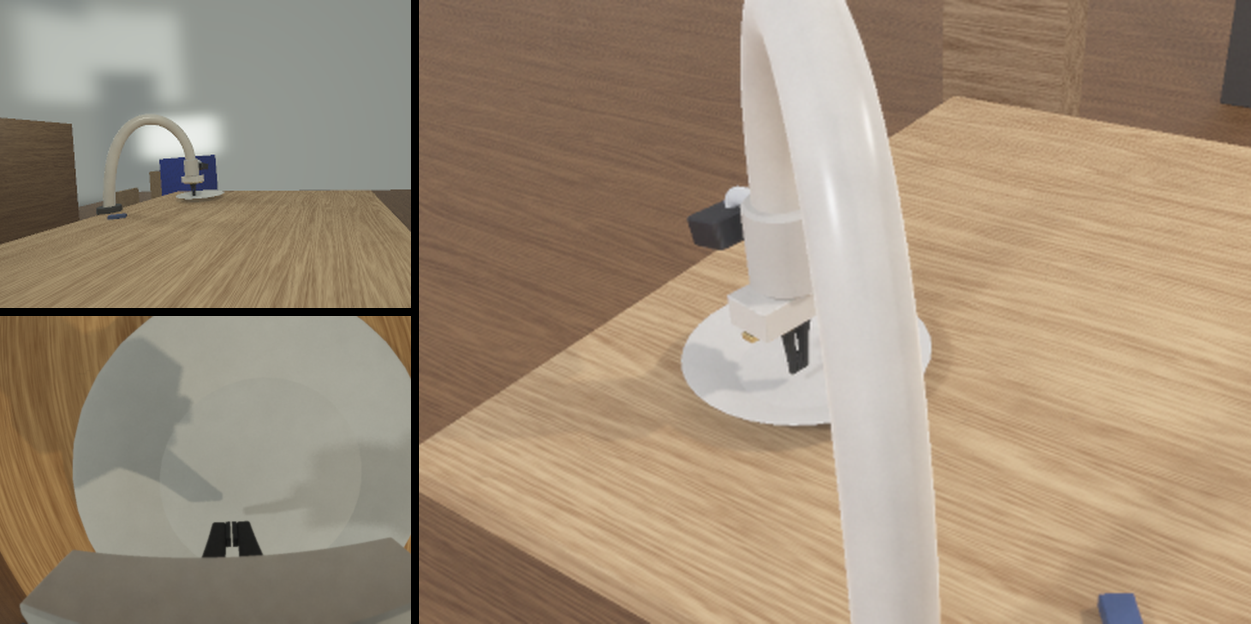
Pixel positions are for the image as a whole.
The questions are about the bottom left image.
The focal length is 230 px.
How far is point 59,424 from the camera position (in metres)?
0.122

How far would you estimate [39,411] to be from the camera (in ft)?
0.397

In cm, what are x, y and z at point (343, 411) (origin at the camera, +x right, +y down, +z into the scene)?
(7.2, -3.2, 10.5)

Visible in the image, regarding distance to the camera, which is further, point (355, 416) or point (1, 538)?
point (1, 538)

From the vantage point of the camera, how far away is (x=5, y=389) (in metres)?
0.119

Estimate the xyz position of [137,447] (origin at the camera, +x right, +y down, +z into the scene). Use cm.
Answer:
(-3.4, -1.1, 11.3)

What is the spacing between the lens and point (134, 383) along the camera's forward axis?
3.92 inches

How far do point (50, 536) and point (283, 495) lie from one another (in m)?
0.163

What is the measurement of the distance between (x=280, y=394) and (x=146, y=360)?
0.217ft

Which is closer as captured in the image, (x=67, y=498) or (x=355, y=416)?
(x=355, y=416)

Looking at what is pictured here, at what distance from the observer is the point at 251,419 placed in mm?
111

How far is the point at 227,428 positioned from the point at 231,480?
27 millimetres

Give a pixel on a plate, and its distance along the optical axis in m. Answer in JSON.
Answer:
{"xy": [250, 438], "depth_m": 0.113}

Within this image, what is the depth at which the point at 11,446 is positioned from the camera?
0.128 meters

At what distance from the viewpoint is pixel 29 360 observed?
4.48 inches

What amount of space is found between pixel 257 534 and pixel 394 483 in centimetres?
8.9

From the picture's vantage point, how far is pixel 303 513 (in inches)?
4.73

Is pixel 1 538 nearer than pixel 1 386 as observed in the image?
No
